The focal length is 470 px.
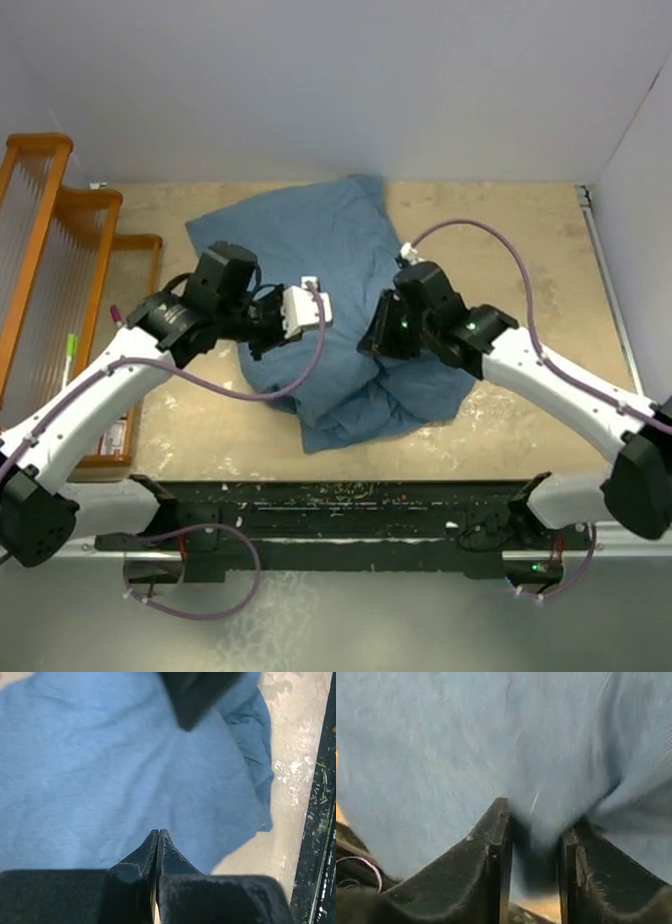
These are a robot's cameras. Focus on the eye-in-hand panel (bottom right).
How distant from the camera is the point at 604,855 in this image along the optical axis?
9.6cm

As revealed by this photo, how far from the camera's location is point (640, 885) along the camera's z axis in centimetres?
8.0

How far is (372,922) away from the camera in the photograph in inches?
1.36

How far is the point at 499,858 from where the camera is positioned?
0.10m

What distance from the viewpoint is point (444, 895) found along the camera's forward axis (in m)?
0.08

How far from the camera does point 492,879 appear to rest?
0.09 meters

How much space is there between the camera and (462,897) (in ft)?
0.24

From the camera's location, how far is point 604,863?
91 millimetres

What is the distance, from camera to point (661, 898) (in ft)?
0.12
